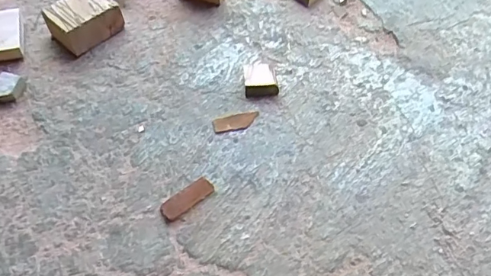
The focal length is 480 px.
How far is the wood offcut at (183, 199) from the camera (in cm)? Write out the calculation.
Edge pixels: (162, 216), (210, 181)
Physical span ~ 9.2 cm
Span in pixels = sqrt((210 - 162)**2 + (216 - 181)**2) = 59 px
Depth = focal length * physical span / span in pixels = 480 * 9.2 / 59 = 74.8 cm
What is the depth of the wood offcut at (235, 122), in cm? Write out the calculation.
Edge pixels: (212, 122), (258, 114)
Physical span ~ 8.3 cm
Span in pixels = sqrt((258 - 212)**2 + (122 - 114)**2) = 47 px
Depth = focal length * physical span / span in pixels = 480 * 8.3 / 47 = 84.8 cm
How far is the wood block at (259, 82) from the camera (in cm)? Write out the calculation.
Edge pixels: (244, 83), (278, 84)
Physical span ~ 6.3 cm
Span in pixels = sqrt((278 - 244)**2 + (84 - 83)**2) = 34 px
Depth = focal length * physical span / span in pixels = 480 * 6.3 / 34 = 88.9 cm
